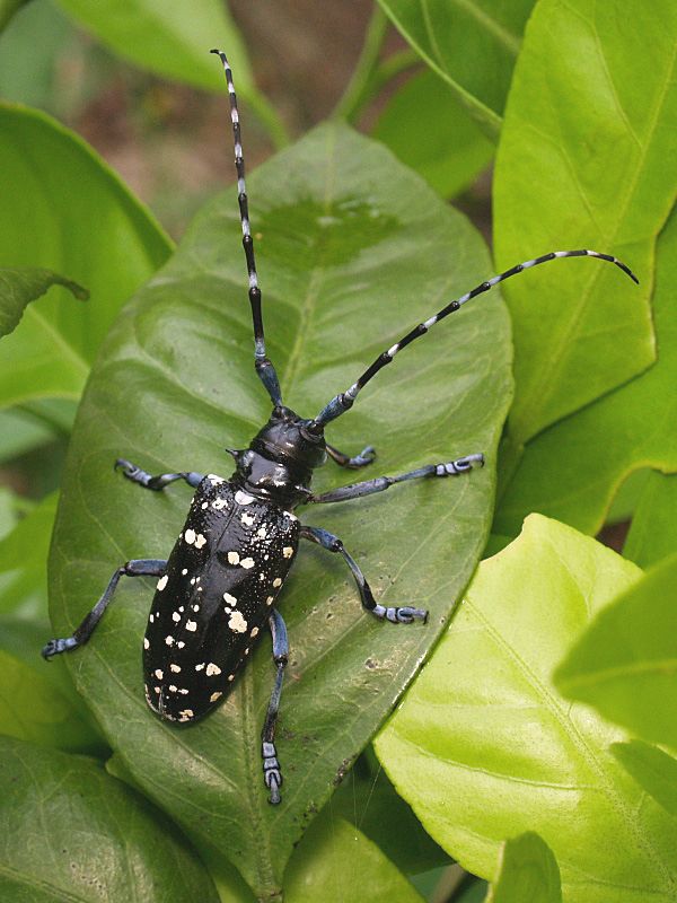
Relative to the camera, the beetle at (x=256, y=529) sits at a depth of 14 cm.
